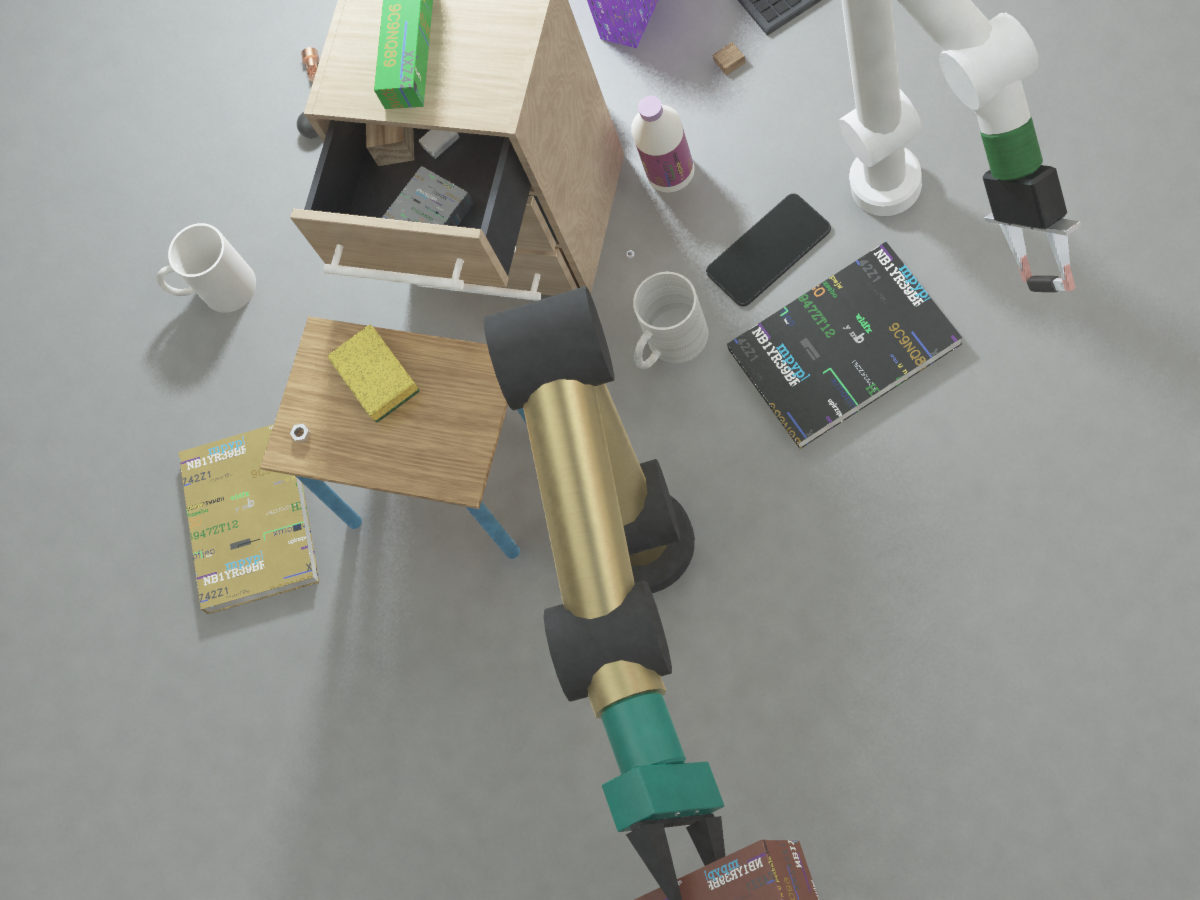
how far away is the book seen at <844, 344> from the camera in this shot Around 2.22 meters.
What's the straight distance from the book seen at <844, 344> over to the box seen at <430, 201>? Around 0.55 meters.
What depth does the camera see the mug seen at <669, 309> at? Around 2.30 meters.
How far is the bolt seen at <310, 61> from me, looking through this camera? Around 2.53 meters.
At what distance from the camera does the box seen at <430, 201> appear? Around 2.06 meters.
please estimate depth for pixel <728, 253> Around 2.31 meters.
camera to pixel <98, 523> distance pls Around 2.36 meters.
